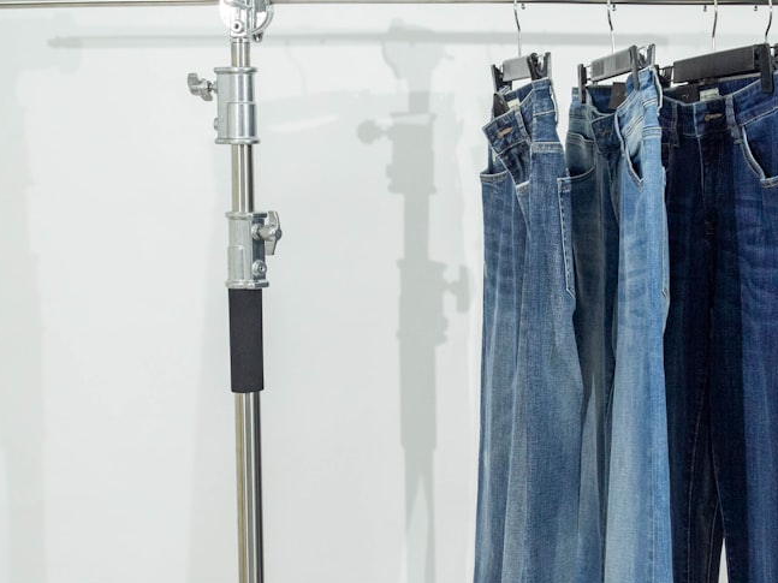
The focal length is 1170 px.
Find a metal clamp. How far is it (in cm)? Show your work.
Position in the image: (231, 103)
Endpoints: (217, 69), (247, 143)
Apparent size = sqrt((247 - 217)^2 + (143 - 69)^2) = 80 px
Physical size ≈ 20.4 cm
Distance from the camera = focal length * physical size / apparent size = 1170 * 20.4 / 80 = 298.4 cm
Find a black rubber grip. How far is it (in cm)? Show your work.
Position in the image: (247, 340)
Endpoints: (247, 290), (247, 392)
Apparent size = 392 - 290 = 102 px
Physical size ≈ 26.3 cm
Distance from the camera = focal length * physical size / apparent size = 1170 * 26.3 / 102 = 301.7 cm
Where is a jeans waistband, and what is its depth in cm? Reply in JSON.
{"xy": [730, 105], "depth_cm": 277.7}
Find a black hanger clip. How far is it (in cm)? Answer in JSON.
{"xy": [732, 65], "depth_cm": 278.5}
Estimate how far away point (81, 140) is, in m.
3.807
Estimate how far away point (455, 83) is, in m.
3.785
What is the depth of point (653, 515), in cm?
257.4
